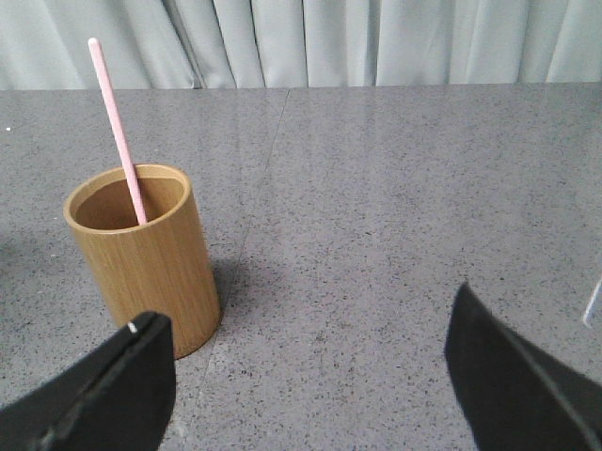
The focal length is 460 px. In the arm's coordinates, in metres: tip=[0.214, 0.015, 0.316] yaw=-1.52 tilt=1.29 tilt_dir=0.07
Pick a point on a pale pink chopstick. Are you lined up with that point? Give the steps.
Pale pink chopstick: pixel (95, 47)
Where the gripper would land, going straight down: below the image
Offset right in the image: about -0.139 m
Offset up in the image: about 0.243 m
Image right, in the arm's axes = (cos(yaw), sin(yaw)) = (cos(-1.52), sin(-1.52)) = (0.051, -0.999)
Image up, in the arm's axes = (-sin(yaw), cos(yaw)) = (0.999, 0.051)
Move = offset right * image right + offset up * image up = -0.139 * (0.051, -0.999) + 0.243 * (0.999, 0.051) = (0.236, 0.151) m
Target = tip + move = (0.214, 0.015) + (0.236, 0.151) = (0.450, 0.166) m
Length of the move = sqrt(0.236^2 + 0.151^2) = 0.280 m
Lined up (within 0.02 m)? 0.280 >= 0.02, so no
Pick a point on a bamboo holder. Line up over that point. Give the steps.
Bamboo holder: pixel (151, 265)
Where the gripper would land, going straight down: below the image
Offset right in the image: about -0.109 m
Offset up in the image: about 0.147 m
Image right, in the arm's axes = (cos(yaw), sin(yaw)) = (cos(-1.52), sin(-1.52)) = (0.051, -0.999)
Image up, in the arm's axes = (-sin(yaw), cos(yaw)) = (0.999, 0.051)
Move = offset right * image right + offset up * image up = -0.109 * (0.051, -0.999) + 0.147 * (0.999, 0.051) = (0.141, 0.116) m
Target = tip + move = (0.214, 0.015) + (0.141, 0.116) = (0.355, 0.131) m
Length of the move = sqrt(0.141^2 + 0.116^2) = 0.183 m
Lined up before the move (within 0.02 m)? 0.183 >= 0.02, so no
